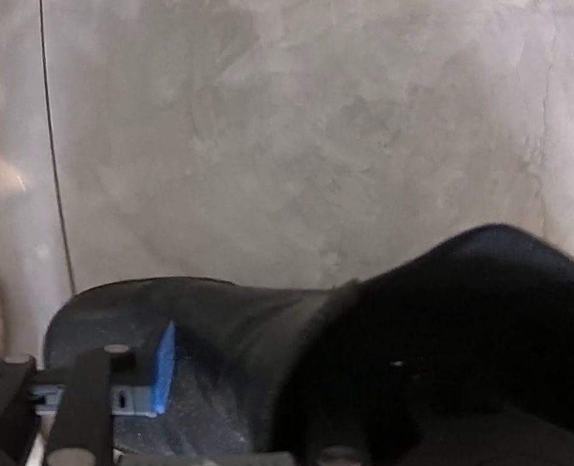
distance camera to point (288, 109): 25 cm
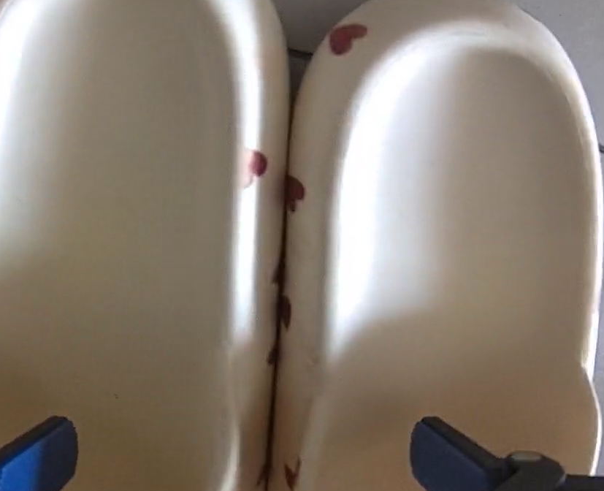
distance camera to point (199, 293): 14 cm
